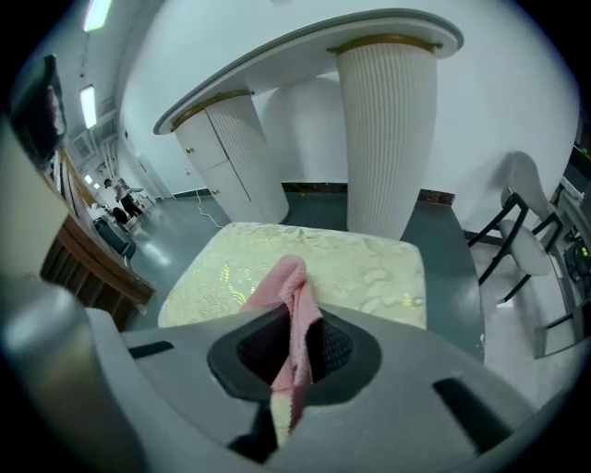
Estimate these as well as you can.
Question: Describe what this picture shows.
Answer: A wide-angle view from a gripper shows a pink cloth held over a pale patterned cushioned seat, with a white pedestal desk against the wall behind it and a grey chair to the right.

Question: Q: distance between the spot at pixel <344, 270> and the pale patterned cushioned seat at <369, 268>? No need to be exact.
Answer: approx. 3 centimetres

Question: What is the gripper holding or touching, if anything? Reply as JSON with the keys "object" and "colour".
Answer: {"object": "cloth", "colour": "pink"}

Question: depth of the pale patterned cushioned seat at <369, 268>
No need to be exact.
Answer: approx. 14 centimetres

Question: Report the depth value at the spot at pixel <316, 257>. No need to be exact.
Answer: approx. 16 centimetres

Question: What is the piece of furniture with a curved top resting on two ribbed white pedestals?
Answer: A vanity or desk

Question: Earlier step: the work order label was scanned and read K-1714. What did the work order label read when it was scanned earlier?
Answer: K-1714

